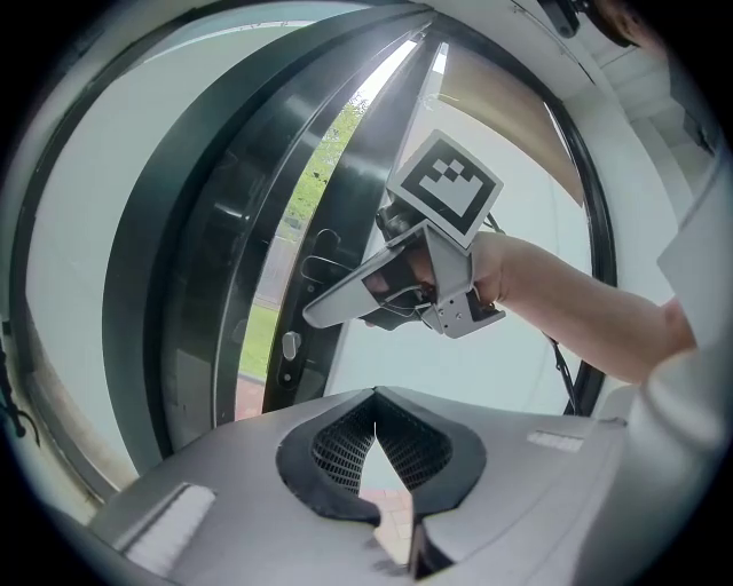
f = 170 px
- What is the depth value of the point at <501, 392>? Roughly is fine.
- Approximately 529 mm.
- Depth to the point at <478, 291>, please. Roughly is fine.
- That's 136 mm.
- how far is it the point at <490, 294> to the point at <475, 285>
Roughly is fine.
- approx 17 mm
- Does the point at <506, 381> lie farther from the camera than the point at <490, 294>? Return a boolean.
- true
- The point at <475, 285> closer than the point at <431, 211>? Return a boolean.
- false
